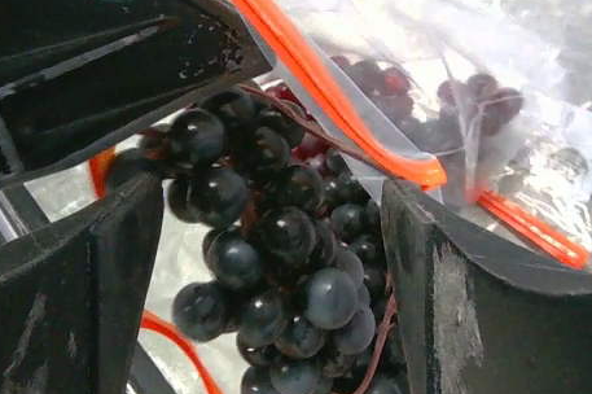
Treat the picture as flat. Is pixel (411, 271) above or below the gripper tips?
below

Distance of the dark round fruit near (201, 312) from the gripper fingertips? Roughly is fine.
5 cm

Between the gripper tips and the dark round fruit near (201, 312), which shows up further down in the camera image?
the dark round fruit near (201, 312)

